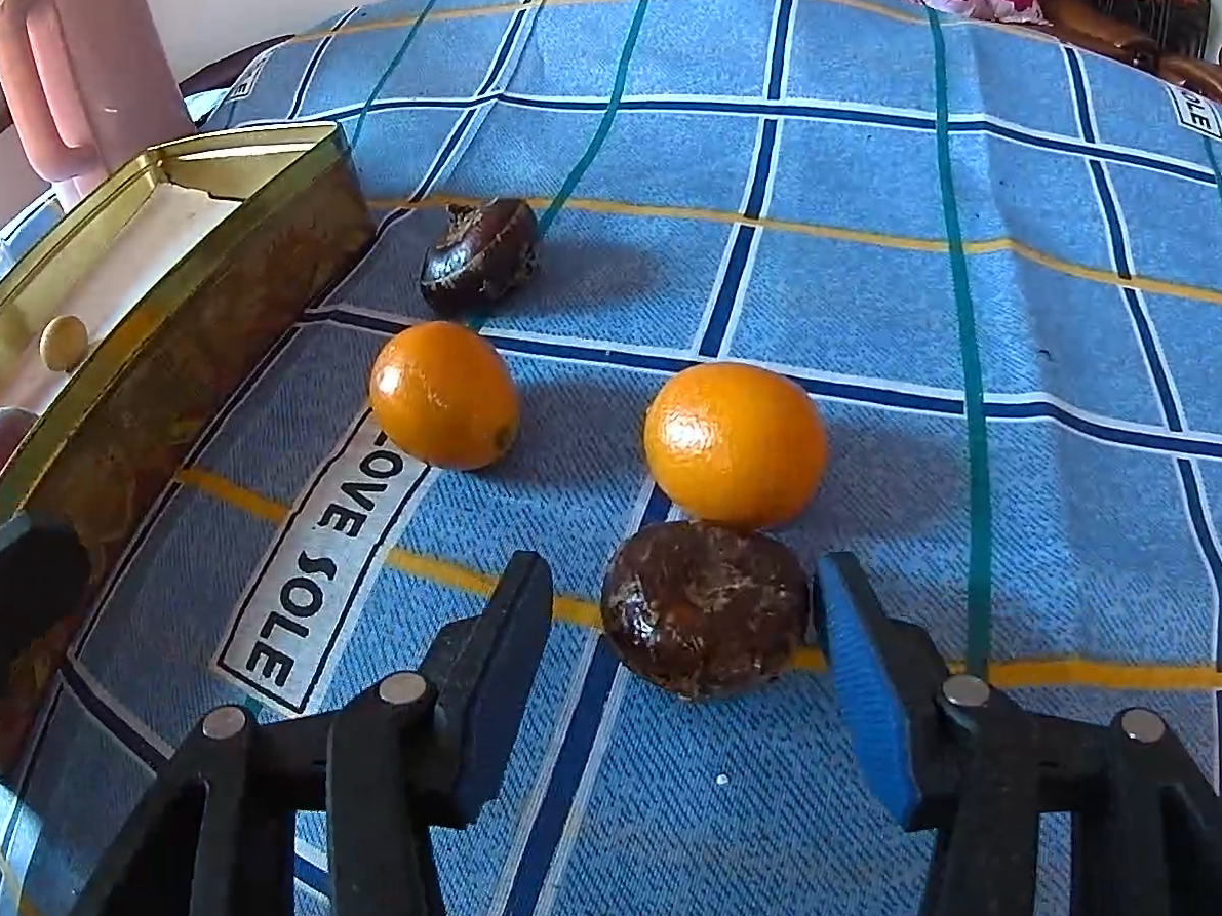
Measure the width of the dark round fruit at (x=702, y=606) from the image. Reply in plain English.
A grasp on the dark round fruit at (x=702, y=606) requires a jaw opening of about 4 cm.
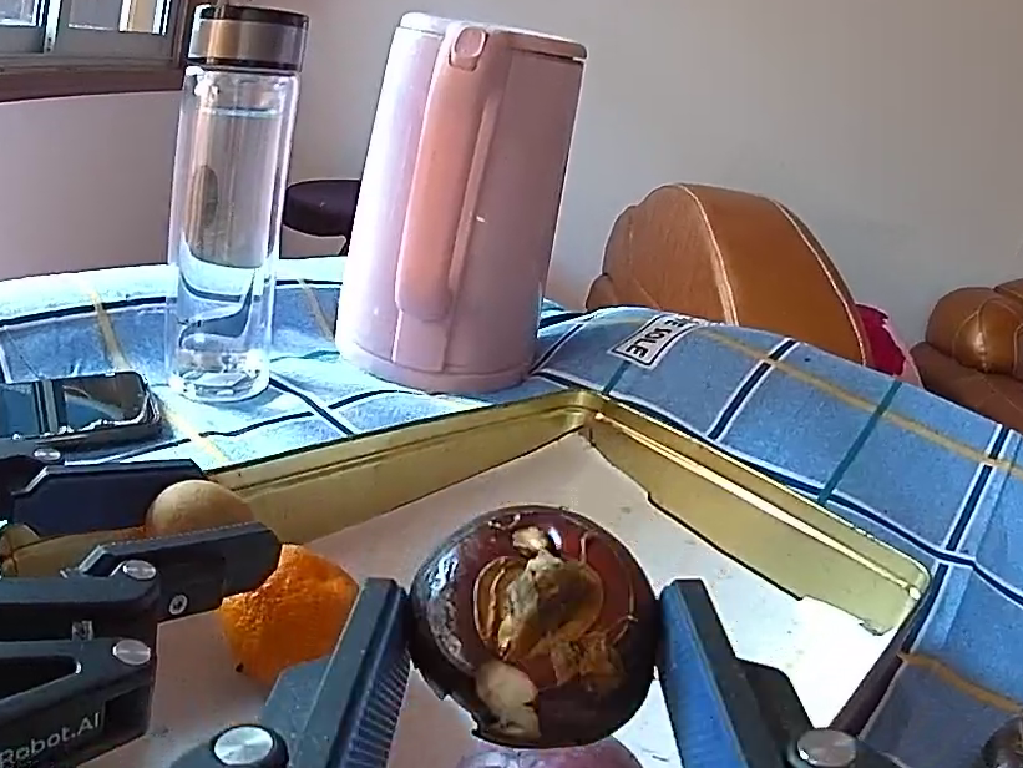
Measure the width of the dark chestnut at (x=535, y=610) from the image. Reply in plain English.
A grasp on the dark chestnut at (x=535, y=610) requires a jaw opening of about 4 cm.
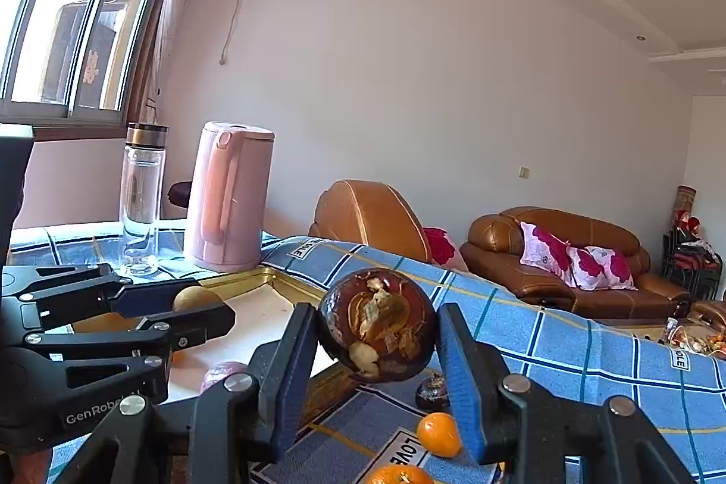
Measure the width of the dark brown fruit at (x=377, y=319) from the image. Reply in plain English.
A grasp on the dark brown fruit at (x=377, y=319) requires a jaw opening of about 4 cm.
